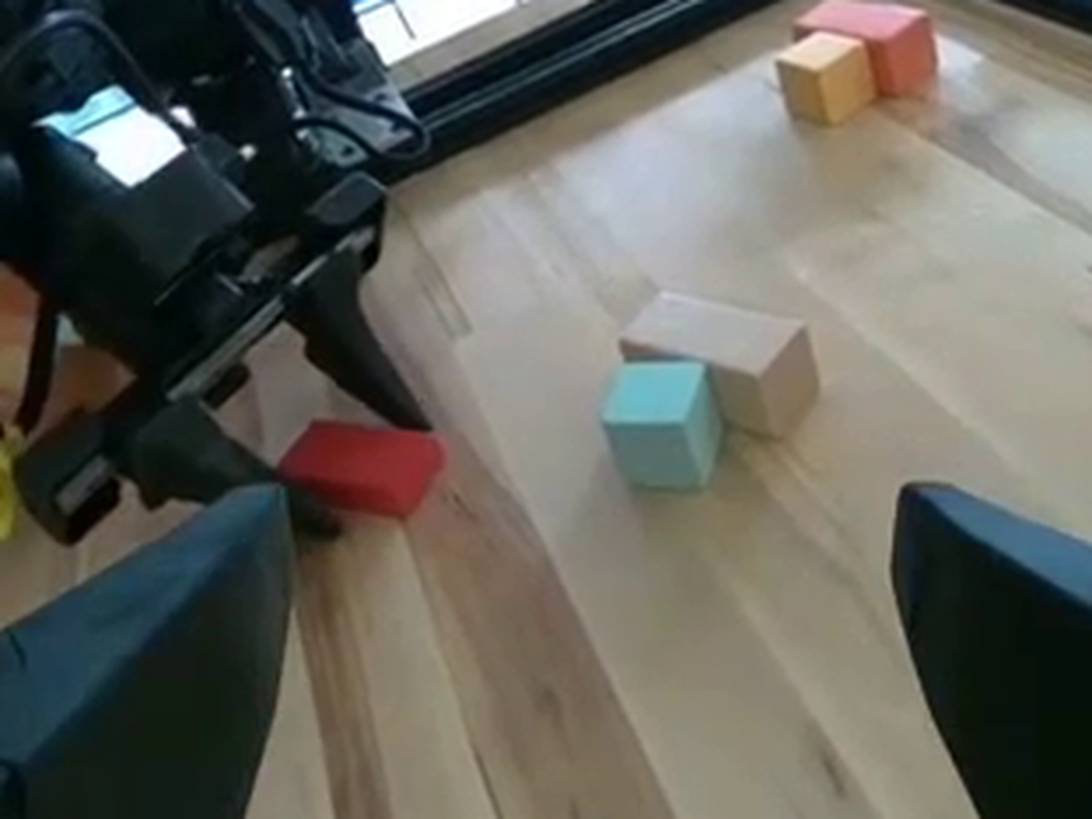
If the items were numbered upward starting from the bottom of the picture, which of the orange cube located at (890,29) or the teal cube located at (659,414) gets the larger number?
Options: the teal cube | the orange cube

the orange cube

Pushing the orange cube located at (890,29) leftward: does that bring it nearer the image centre?
Options: no | yes

yes

If the picture were flipped upside down, would the block located at (750,344) be below the orange cube located at (890,29)?
Options: yes | no

no

If the teal cube located at (659,414) tows the orange cube located at (890,29) behind it, which way is the pair heading in the image, right or left?
Options: right | left

left

Does the block located at (750,344) lie within pixel columns width / 2 to width?
Options: yes | no

yes

